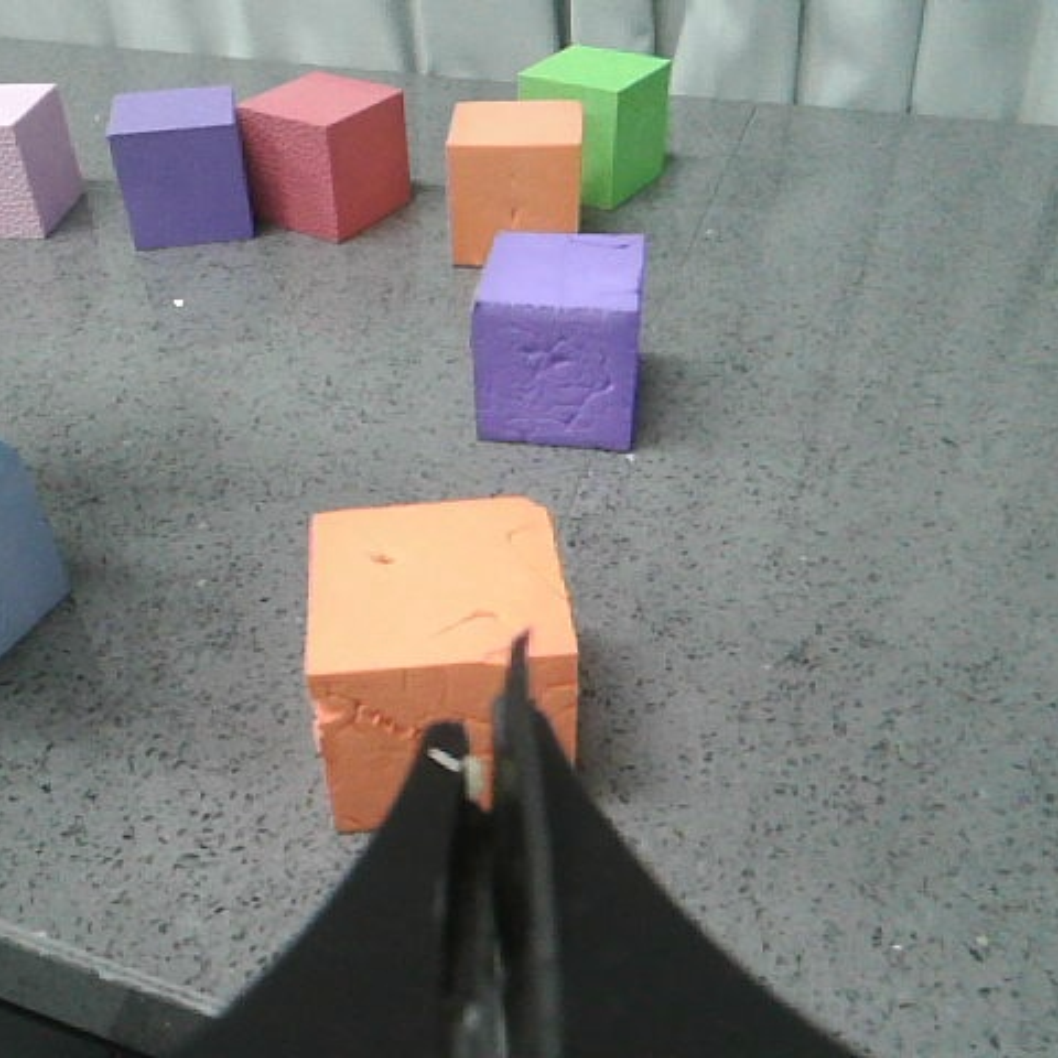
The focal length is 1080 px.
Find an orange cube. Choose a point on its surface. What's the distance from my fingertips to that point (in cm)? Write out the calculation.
Where the fingertips would meet: at (497, 801), depth ≈ 11.7 cm
Orange cube: at (424, 589), depth ≈ 26.6 cm
Ahead = object depth − fingertip depth = 26.6 − 11.7 = 14.9 cm
Right of the fingertips ≈ -1.4 cm
Down from the fingertips ≈ -1.1 cm
Straight-line distance = √(ahead² + right² + down²) = √(14.9² + (-1.4)² + (-1.1)²) = 15.0 cm
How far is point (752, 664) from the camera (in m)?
0.324
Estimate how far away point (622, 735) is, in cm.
30.4
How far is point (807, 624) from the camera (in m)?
0.335
